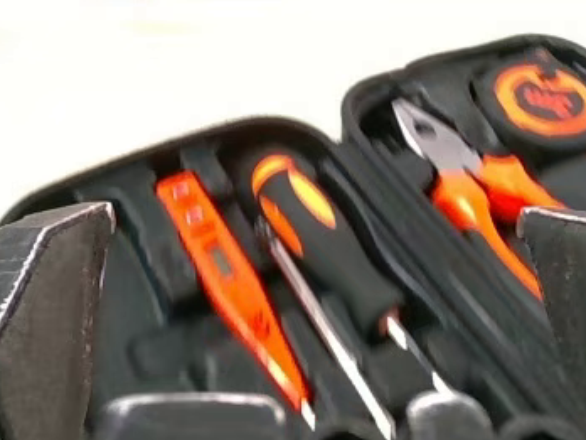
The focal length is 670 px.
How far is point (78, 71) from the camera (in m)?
0.336
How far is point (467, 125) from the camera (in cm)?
29.2
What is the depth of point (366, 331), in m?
0.228
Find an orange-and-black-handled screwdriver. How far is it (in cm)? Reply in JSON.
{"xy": [226, 275], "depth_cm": 23.6}
